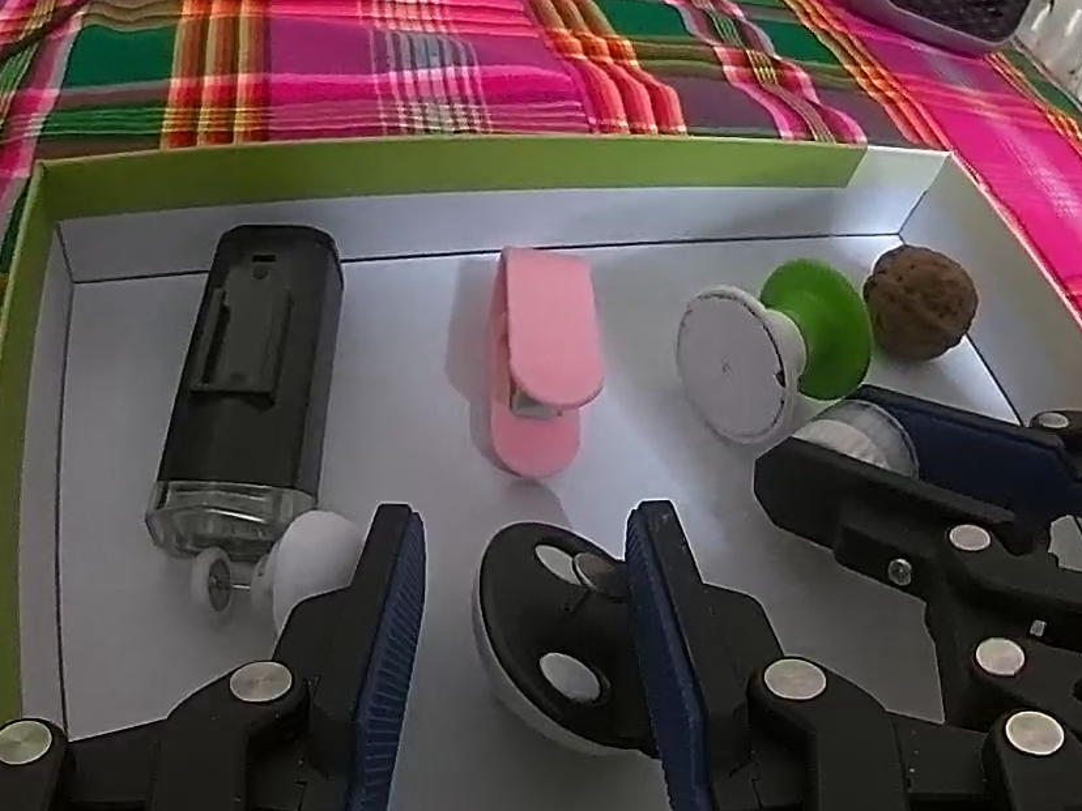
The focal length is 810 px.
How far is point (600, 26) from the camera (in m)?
0.293
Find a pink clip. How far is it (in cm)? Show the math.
Position in the image: (540, 345)
Endpoints: (544, 252), (547, 475)
Span in the image = √((547 - 544)² + (475 - 252)²) = 223 px
Real span ≈ 4.5 cm
Distance from the camera = focal length × real span / span in the image = 810 × 4.5 / 223 = 16.3 cm
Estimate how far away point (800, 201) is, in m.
0.211
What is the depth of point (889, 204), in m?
0.224
